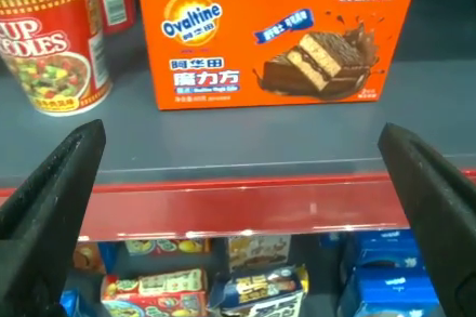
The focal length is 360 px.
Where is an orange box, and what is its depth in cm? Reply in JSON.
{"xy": [273, 28], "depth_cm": 23.8}
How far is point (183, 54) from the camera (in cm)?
24.7
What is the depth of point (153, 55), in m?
0.248
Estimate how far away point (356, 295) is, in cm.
48.5
